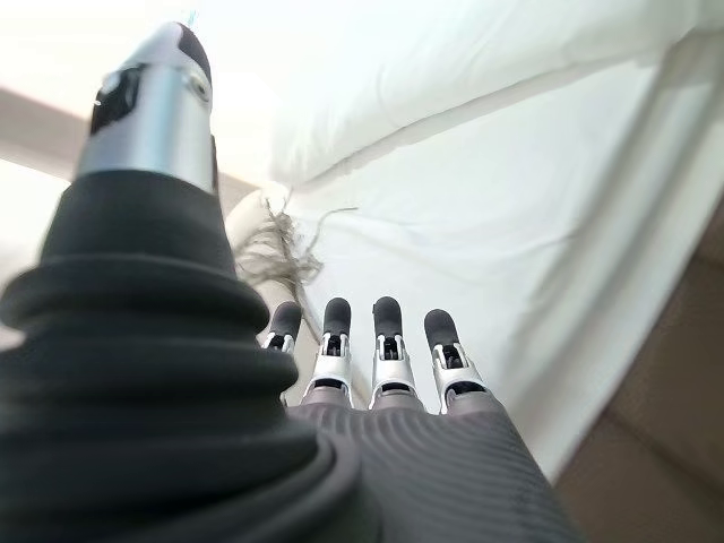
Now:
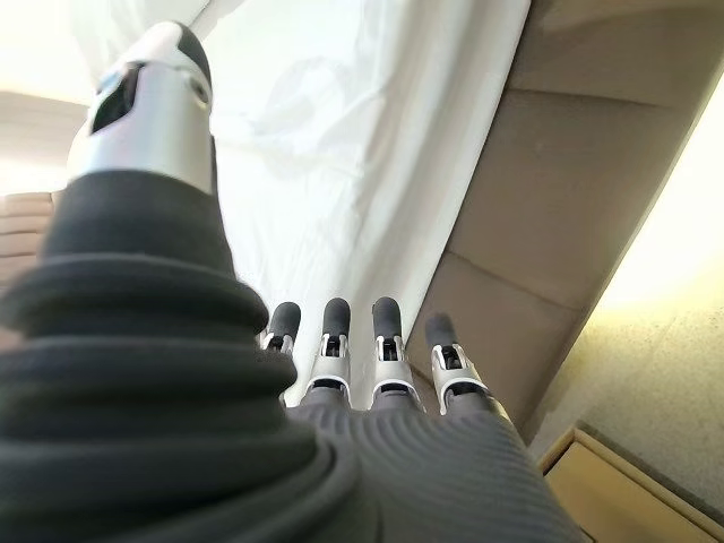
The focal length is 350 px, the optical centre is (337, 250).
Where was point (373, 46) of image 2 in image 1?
[555, 195]
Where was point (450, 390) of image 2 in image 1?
on the gripper
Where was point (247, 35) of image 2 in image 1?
[413, 164]
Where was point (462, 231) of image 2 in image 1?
[633, 401]
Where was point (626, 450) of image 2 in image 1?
out of view
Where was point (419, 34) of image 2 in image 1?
[609, 192]
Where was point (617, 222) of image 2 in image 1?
out of view
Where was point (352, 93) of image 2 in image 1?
[522, 230]
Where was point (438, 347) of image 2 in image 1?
moved
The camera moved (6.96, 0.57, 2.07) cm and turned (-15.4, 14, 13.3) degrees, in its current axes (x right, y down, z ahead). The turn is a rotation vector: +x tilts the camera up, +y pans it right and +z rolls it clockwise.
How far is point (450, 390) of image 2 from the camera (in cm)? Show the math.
In image 1: it moves with the camera, so can't triangulate
Depth ~ 14.2 cm
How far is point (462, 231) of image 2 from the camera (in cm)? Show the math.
In image 1: (633, 401)
Lens distortion: too large to triangulate
Depth ~ 47.7 cm
